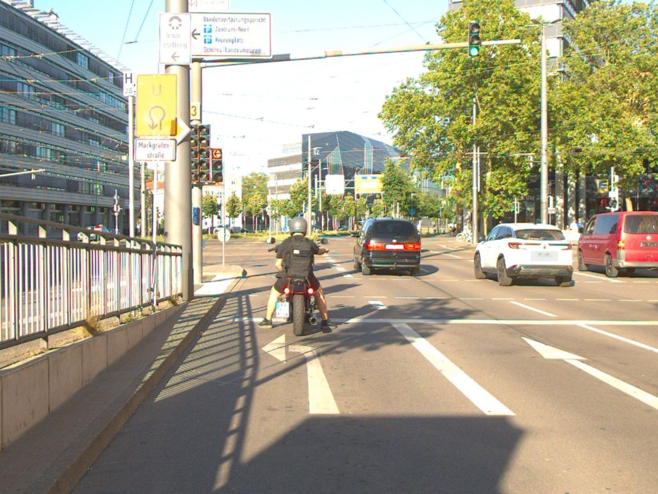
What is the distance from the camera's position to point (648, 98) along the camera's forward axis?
70.1 meters

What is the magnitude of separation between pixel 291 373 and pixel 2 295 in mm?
3671

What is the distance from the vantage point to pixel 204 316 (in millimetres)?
12274

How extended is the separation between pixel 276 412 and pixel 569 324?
9.54m

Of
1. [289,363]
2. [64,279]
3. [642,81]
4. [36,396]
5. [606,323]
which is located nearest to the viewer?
[36,396]

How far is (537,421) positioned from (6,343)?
3.98 m

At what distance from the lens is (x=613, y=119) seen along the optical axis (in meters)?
68.6

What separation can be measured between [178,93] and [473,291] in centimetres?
971

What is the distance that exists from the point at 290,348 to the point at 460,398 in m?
3.26

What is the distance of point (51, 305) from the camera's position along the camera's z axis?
20.9ft

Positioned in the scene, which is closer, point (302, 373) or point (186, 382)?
point (186, 382)

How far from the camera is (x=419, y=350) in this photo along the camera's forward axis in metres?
10.1

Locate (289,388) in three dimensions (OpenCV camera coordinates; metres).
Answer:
(-0.37, 1.25, 7.68)

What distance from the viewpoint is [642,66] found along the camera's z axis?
6751 cm

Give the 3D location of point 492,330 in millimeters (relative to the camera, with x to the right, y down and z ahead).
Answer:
(2389, 1163, 12182)

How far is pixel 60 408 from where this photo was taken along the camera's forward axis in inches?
241

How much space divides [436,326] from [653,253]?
587 inches

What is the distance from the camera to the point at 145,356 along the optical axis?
865cm

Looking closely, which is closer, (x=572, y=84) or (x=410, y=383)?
(x=410, y=383)

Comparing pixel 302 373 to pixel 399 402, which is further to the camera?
pixel 302 373

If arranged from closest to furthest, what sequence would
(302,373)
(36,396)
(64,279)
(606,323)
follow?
(36,396) < (64,279) < (302,373) < (606,323)

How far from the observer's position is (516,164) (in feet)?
251

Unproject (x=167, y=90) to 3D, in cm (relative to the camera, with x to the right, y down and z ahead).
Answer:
(-233, -214, 1178)
